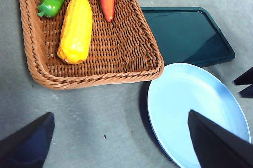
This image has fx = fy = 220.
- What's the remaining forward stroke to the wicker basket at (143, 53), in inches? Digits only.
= 9.8
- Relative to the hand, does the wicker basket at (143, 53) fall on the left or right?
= right
